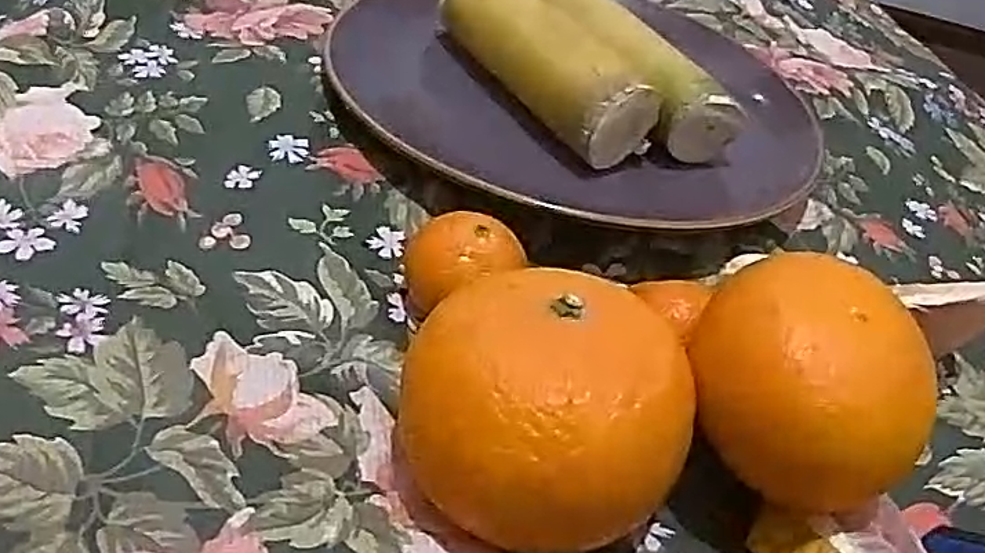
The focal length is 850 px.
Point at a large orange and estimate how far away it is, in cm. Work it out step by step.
Pixel: (548, 401)
Endpoints: (400, 395), (691, 428)
Apparent size = √((691 - 400)² + (428 - 395)²) = 293 px
Real size ≈ 6.1 cm
Distance from the camera = focal length · real size / apparent size = 850 · 6.1 / 293 = 17.7 cm
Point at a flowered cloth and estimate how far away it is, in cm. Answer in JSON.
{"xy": [20, 290], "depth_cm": 20.0}
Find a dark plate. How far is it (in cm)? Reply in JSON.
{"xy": [395, 66], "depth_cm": 30.2}
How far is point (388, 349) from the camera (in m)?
0.222
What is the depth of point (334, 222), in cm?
24.6
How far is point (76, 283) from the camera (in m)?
0.210
